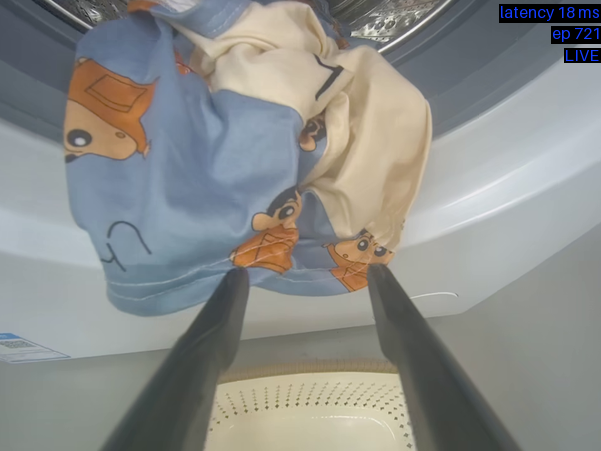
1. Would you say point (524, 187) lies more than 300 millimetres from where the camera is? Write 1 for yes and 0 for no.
0
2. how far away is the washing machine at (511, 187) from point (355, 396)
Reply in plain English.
Estimated: 269 millimetres.
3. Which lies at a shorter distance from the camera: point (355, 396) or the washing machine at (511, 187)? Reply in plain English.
Should be the washing machine at (511, 187).
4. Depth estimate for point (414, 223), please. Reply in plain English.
It's about 232 millimetres away.
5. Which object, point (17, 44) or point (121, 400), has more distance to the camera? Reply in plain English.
point (121, 400)
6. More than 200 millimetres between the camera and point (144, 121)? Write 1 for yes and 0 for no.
0
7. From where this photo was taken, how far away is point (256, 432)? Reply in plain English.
It's about 363 millimetres away.
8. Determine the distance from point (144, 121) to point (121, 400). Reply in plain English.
Close to 381 millimetres.
